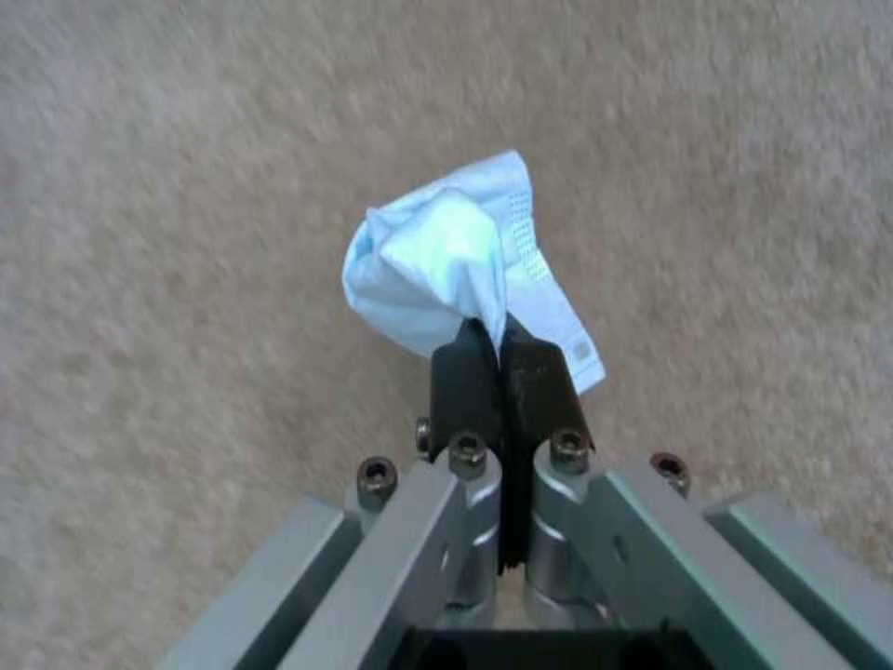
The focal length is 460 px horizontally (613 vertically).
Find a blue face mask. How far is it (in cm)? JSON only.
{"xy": [447, 254], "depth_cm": 12.6}
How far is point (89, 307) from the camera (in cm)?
18.0
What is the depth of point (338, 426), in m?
0.181
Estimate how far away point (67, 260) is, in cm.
18.2
